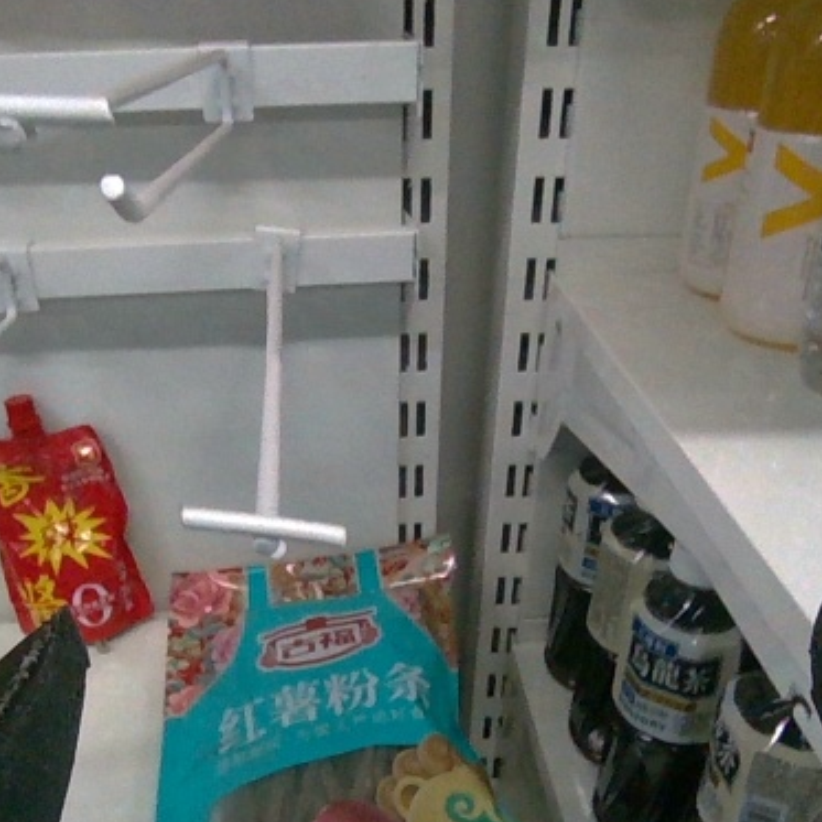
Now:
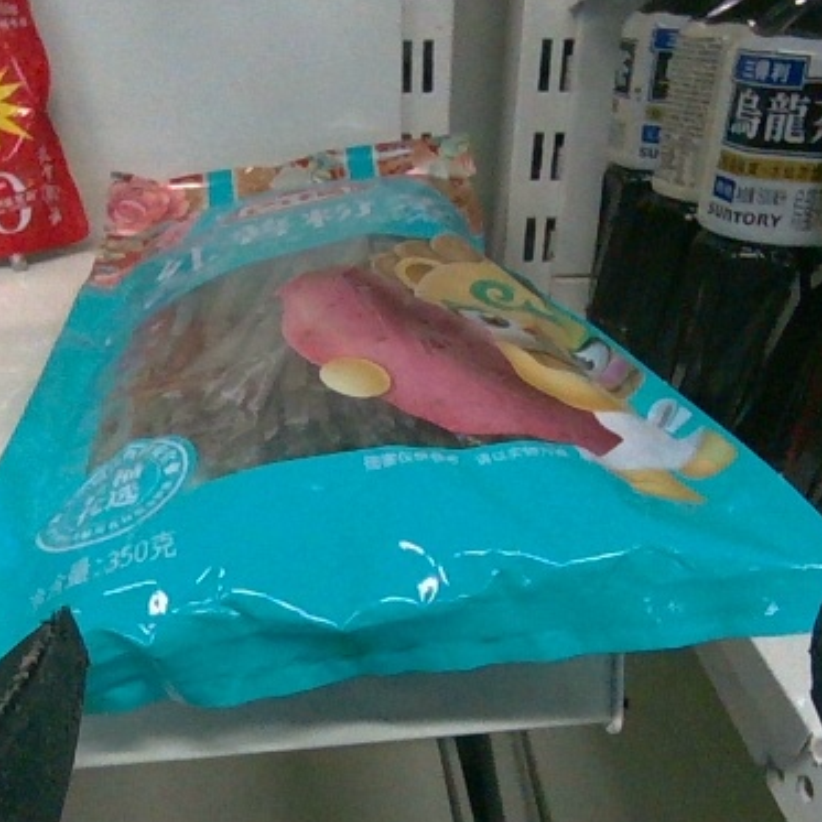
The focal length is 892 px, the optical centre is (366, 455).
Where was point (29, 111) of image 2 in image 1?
[111, 537]
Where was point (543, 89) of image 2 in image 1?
[510, 495]
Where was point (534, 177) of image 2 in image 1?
[503, 551]
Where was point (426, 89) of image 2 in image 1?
[417, 492]
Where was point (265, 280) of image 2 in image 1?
[303, 791]
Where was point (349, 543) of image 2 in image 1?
out of view
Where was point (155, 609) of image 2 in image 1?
out of view
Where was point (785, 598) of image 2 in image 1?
out of view
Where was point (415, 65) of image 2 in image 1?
[409, 478]
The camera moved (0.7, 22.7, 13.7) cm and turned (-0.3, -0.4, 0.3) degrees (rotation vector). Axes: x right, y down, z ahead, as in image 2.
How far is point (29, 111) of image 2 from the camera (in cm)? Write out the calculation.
In image 1: (111, 537)
Lens distortion: small
Corrected for the turn = (111, 537) rotated by (0.3, 0.4, -0.3) degrees = (118, 533)
Disparity in y = 533 - 111 = 422 px
Pixels from centre = 533 - 455 = 78 px
Depth = (focal length × move down - pixels from centre × move ahead) / disparity = (892 × 22.7 - 78 × 13.7) / 422 = (20248.4 - 1068.6) / 422 = 19179.8 / 422 = 45.4 cm
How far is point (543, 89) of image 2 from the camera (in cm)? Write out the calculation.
In image 1: (510, 495)
Lens distortion: small
Corrected for the turn = (510, 495) rotated by (0.3, 0.4, -0.3) degrees = (517, 490)
Disparity in y = 490 - 89 = 401 px
Pixels from centre = 490 - 455 = 35 px
Depth = (focal length × move down - pixels from centre × move ahead) / disparity = (892 × 22.7 - 35 × 13.7) / 401 = (20248.4 - 479.5) / 401 = 19768.9 / 401 = 49.3 cm
